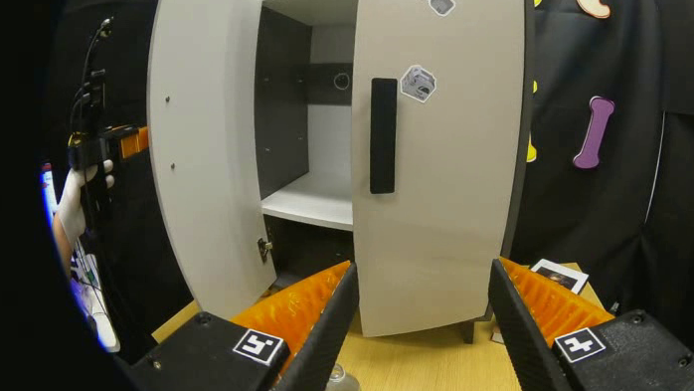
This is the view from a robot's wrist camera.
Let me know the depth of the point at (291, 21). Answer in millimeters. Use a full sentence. The z-distance from the camera to the point at (291, 21) is 594 millimeters.
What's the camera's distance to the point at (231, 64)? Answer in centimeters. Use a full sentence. The distance between the lens and the point at (231, 64) is 46.9 centimeters.
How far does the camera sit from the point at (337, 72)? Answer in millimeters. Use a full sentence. Relative to the camera, the point at (337, 72) sits at a depth of 734 millimeters.
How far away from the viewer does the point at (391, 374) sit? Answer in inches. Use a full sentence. The camera sees the point at (391, 374) at a depth of 20.2 inches.
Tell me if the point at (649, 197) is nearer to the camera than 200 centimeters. Yes.
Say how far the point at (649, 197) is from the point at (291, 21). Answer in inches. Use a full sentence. Between the point at (649, 197) and the point at (291, 21), the distance is 55.8 inches.
